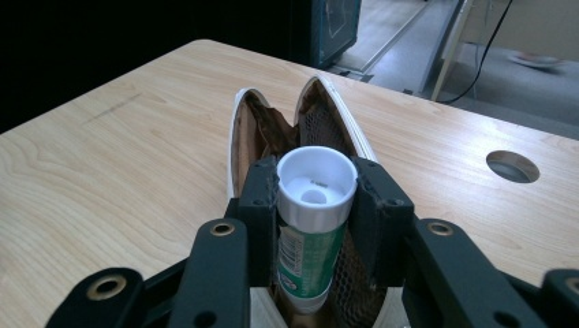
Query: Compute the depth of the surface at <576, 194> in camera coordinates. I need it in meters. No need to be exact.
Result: About 0.28 m.
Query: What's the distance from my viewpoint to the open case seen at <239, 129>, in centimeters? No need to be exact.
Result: About 21 cm.
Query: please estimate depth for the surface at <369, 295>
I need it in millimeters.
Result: About 149 mm.
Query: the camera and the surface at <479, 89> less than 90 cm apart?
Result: No.
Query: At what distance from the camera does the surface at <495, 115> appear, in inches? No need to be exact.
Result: About 55 in.
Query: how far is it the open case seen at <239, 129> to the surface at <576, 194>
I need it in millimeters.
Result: About 325 mm.
